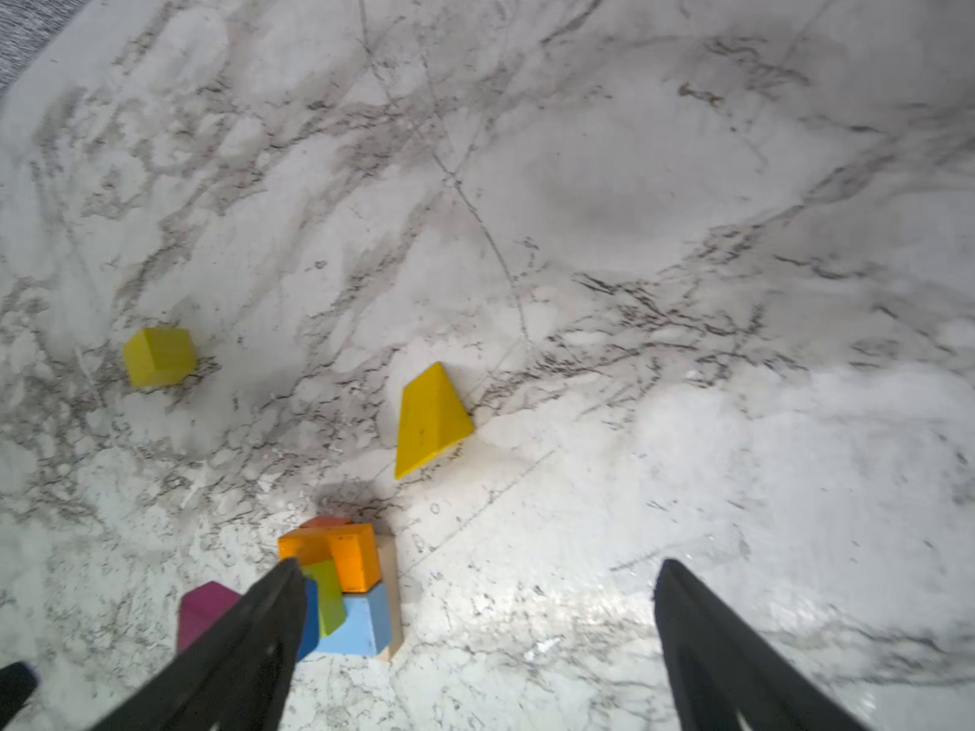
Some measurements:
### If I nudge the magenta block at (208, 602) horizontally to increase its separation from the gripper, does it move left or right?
Left.

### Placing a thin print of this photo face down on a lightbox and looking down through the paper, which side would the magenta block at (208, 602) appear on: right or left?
Right.

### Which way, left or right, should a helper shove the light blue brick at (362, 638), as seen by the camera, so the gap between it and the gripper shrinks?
Right.

